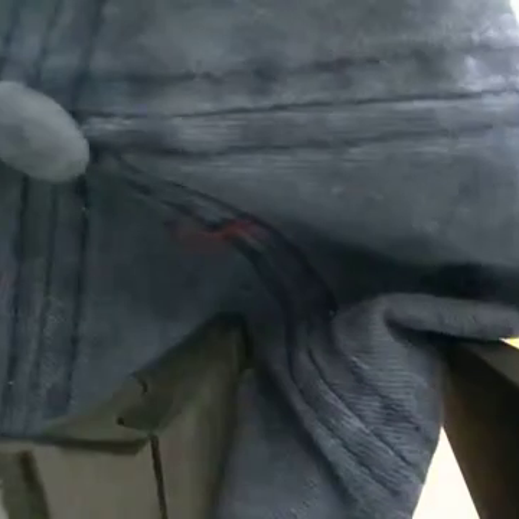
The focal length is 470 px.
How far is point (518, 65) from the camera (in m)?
0.09
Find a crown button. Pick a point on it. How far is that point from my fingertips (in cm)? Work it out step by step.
Where the fingertips would meet: pixel (339, 340), depth: about 10.9 cm
Crown button: pixel (28, 127), depth: about 8.7 cm
Forward = object depth - fingertip depth = 8.7 - 10.9 = -2.2 cm
Right of the fingertips: about -6.0 cm
Down from the fingertips: about -4.3 cm
Straight-line distance = sqrt(forward^2 + right^2 + down^2) = sqrt((-2.2)^2 + (-6.0)^2 + (-4.3)^2) = 7.7 cm
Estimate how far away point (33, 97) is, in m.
0.09
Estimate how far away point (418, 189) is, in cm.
9.0
